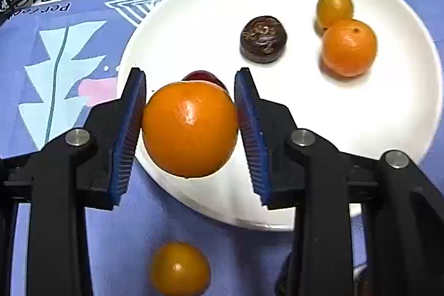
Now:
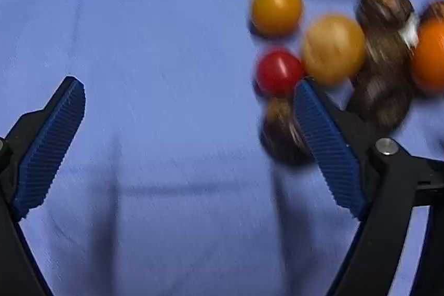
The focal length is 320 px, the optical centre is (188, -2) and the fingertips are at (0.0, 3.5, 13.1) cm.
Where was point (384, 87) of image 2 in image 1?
out of view
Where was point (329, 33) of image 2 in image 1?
out of view
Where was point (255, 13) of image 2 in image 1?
[155, 275]
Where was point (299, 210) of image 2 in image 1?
out of view
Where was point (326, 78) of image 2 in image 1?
out of view
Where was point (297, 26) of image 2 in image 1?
[201, 290]
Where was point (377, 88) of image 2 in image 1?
out of view
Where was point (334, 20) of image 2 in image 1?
out of view
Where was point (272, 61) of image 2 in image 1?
out of view
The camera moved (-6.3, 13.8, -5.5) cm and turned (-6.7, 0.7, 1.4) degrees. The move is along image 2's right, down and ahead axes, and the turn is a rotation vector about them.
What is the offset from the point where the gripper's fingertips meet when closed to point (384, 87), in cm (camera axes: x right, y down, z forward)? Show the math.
In image 1: out of view, so can't triangulate
Depth by eye ~ 13.6 cm
Right of the camera ~ 10.0 cm
Down from the camera ~ 4.5 cm
Offset = (right, down, depth) - fingertips = (10.0, 4.5, 13.6) - (0.0, 3.5, 13.1) = (10.0, 1.0, 0.5) cm
If I closed now, would that point be between the fingertips? no
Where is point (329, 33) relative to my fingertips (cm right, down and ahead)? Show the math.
In image 1: out of view, so can't triangulate
Depth by eye ~ 16.5 cm
Right of the camera ~ 7.8 cm
Down from the camera ~ 1.9 cm
Offset = (right, down, depth) - fingertips = (7.8, 1.9, 16.5) - (0.0, 3.5, 13.1) = (7.8, -1.6, 3.4) cm
If I closed now, would that point be between the fingertips? no
